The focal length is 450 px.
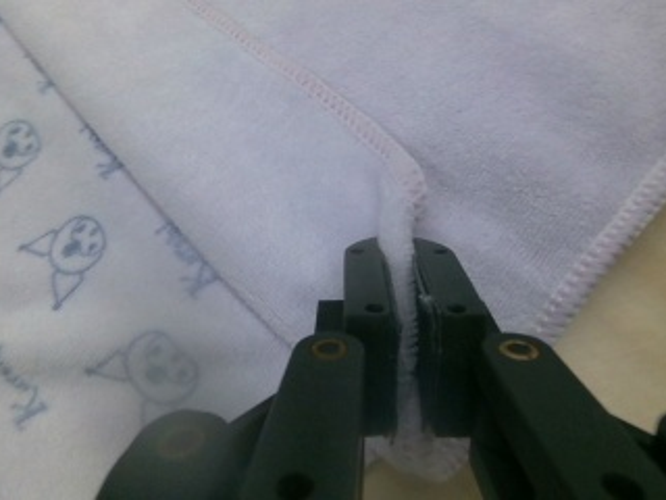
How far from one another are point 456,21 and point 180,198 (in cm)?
10.8

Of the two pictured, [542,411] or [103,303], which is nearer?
[542,411]

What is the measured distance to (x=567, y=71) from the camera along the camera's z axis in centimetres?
12.3

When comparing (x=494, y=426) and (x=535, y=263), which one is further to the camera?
(x=535, y=263)

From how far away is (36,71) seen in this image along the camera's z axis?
0.190 meters

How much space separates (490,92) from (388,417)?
0.093 m

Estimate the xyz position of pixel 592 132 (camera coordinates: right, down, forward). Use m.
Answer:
(0.066, -0.030, 0.111)

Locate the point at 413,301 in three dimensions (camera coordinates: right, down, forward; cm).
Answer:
(1.6, 1.0, 9.2)

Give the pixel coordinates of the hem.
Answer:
(404,240)

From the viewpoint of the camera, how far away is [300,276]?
11.1 centimetres

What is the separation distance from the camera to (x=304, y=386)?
62 mm

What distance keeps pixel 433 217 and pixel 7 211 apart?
0.498 feet

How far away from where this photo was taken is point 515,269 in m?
0.098

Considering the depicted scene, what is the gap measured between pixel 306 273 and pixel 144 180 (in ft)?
0.245

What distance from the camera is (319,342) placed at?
0.237ft

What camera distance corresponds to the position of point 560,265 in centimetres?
9.5

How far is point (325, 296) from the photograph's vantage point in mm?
105

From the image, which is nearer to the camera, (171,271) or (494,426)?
(494,426)
